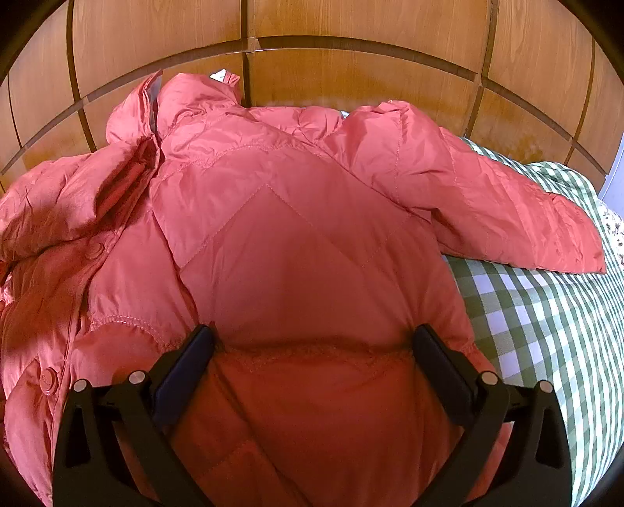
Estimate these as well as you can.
closer one? the spot at column 321, row 213 / the spot at column 404, row 296 Answer: The spot at column 404, row 296
Is the spot at column 424, row 341 or is the spot at column 321, row 250 the farther one from the camera? Answer: The spot at column 321, row 250
Tell me the distance from the camera to the spot at column 290, row 443. Measure in centimeters. A rough figure will do. Spell it out. Answer: Seven centimetres
quick check: the spot at column 400, row 293 or the spot at column 129, row 194 closer to cam? Answer: The spot at column 400, row 293
Now find how far the spot at column 400, row 293 is from the spot at column 321, row 213. Measure in centimeters. A rough figure will do. Spell it out. Answer: Six centimetres
What's the as-the-crow-flies distance from the spot at column 321, row 250 to the spot at column 404, row 296 in centimeters? A rough figure will do. Spell it out. Answer: Five centimetres
